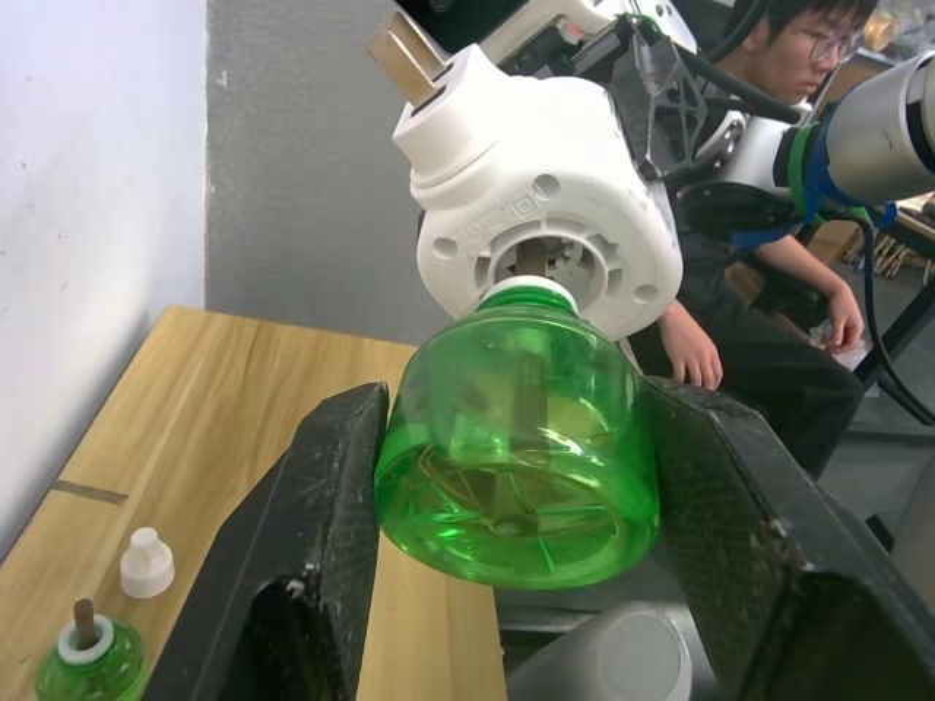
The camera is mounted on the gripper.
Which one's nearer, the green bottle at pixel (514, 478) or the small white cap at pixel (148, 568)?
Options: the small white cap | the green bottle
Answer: the green bottle
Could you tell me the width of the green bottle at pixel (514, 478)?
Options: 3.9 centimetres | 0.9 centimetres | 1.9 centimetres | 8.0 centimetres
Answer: 3.9 centimetres
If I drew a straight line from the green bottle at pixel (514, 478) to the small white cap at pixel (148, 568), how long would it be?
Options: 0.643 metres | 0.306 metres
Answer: 0.306 metres
